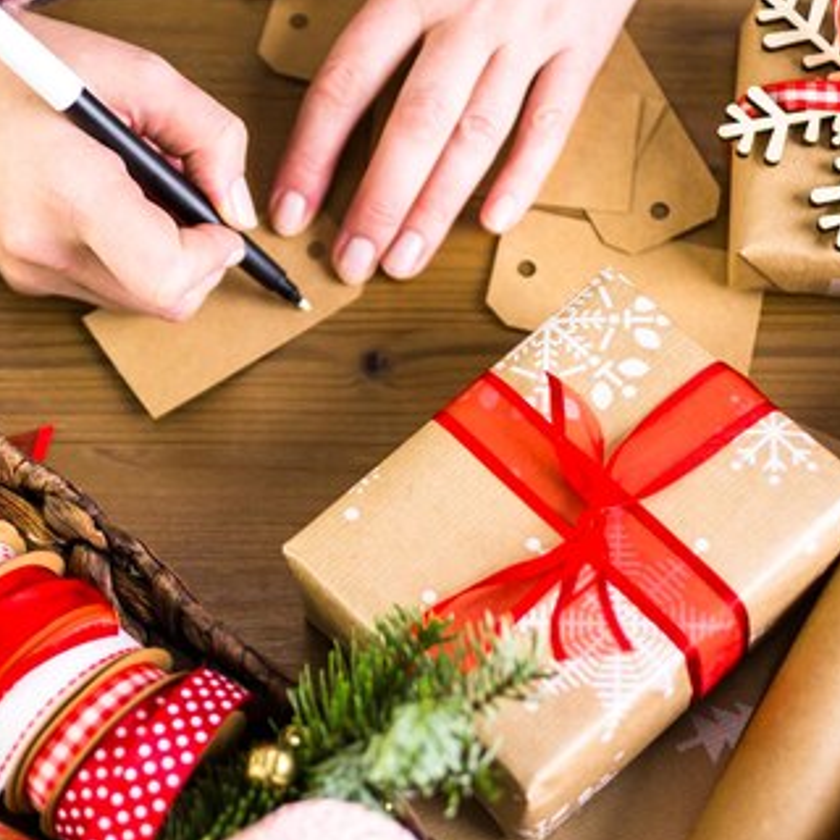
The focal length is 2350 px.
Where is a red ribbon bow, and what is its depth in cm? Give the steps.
Pixel: (607, 518)
Edges: (492, 374), (707, 689)
Apparent span = √((707 - 492)² + (689 - 374)²) = 381 px
Physical span ≈ 11.5 cm
Distance = focal length · physical span / apparent span = 2350 · 11.5 / 381 = 70.9 cm
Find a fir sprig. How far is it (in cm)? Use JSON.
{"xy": [366, 733], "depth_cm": 58.9}
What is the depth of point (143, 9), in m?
0.848
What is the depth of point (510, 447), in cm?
71.9
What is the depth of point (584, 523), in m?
0.705
